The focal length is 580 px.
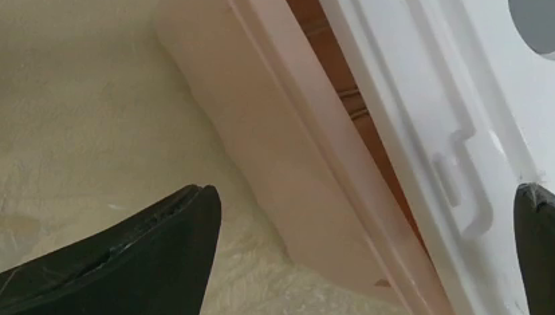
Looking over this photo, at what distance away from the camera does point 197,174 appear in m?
0.315

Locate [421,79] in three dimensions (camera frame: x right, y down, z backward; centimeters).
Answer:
(4.4, -2.4, -17.2)

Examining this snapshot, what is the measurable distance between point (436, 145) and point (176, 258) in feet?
0.276

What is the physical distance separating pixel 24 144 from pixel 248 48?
0.425ft

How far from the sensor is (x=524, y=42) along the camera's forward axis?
19.1 centimetres

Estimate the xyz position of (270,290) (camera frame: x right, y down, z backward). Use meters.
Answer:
(-0.002, 0.071, -0.327)

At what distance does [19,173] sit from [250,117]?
0.109m

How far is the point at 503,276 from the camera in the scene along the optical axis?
0.172 m

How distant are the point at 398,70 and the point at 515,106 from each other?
0.045 metres

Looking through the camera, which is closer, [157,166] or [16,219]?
[16,219]

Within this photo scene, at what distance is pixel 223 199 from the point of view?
320 millimetres

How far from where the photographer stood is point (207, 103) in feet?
0.972

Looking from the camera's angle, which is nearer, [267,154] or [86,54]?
[267,154]

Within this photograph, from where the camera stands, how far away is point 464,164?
17.0 centimetres

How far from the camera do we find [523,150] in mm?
178

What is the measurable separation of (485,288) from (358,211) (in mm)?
47

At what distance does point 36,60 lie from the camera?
28.7cm

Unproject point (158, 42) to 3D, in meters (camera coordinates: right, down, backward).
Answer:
(-0.060, -0.060, -0.312)

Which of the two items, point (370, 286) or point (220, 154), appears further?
point (220, 154)

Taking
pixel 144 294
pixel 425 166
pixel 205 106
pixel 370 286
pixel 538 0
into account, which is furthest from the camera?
pixel 205 106

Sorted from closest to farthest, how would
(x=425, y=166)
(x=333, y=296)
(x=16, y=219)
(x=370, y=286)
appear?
(x=425, y=166), (x=370, y=286), (x=16, y=219), (x=333, y=296)

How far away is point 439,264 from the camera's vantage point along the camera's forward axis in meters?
0.176

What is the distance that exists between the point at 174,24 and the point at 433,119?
145 millimetres
